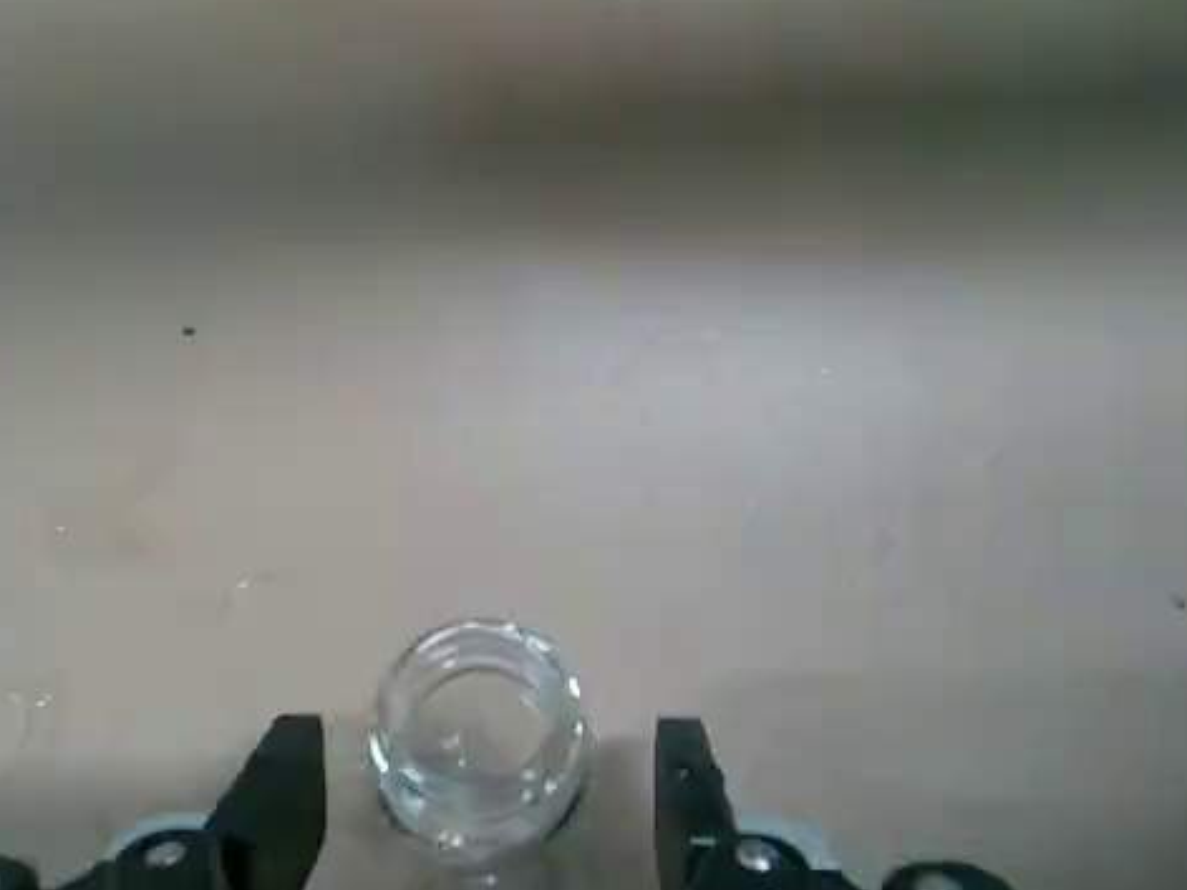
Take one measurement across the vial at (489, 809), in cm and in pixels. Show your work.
Physical span: about 2.2 cm
Edge pixels: (399, 830), (583, 789)
Apparent span = sqrt((583 - 399)^2 + (830 - 789)^2) = 189 px
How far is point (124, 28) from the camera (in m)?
0.337
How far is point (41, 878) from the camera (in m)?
0.163
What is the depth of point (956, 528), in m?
0.207
